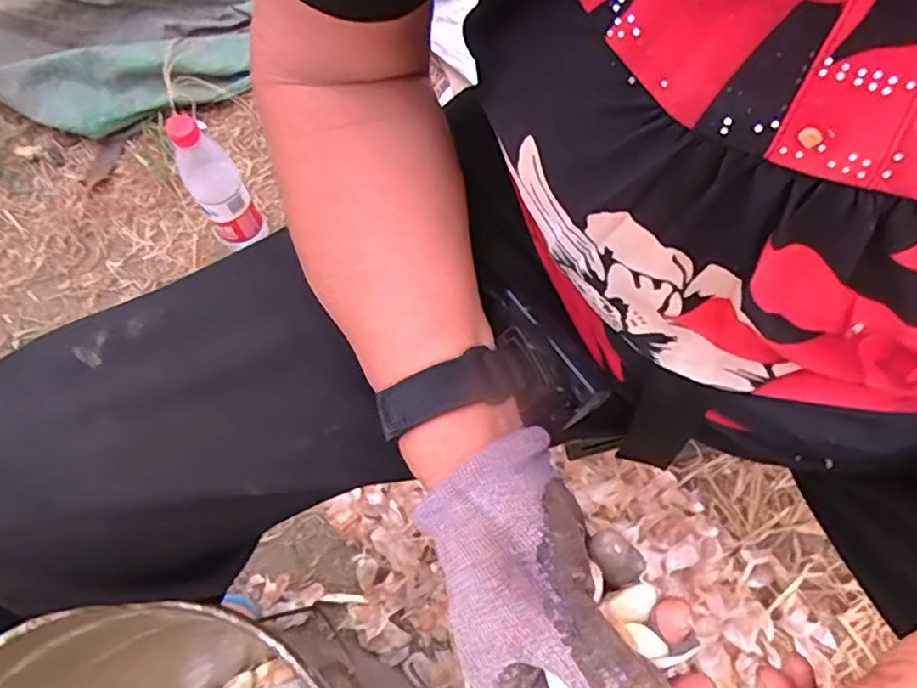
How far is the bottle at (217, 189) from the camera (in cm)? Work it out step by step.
Endpoints: (170, 115), (254, 243)
True size ≈ 19.0 cm
Apparent size = sqrt((254 - 170)^2 + (243 - 115)^2) = 153 px
Focal length ≈ 620 px
Distance from the camera = focal length * true size / apparent size = 620 * 19.0 / 153 = 77.0 cm
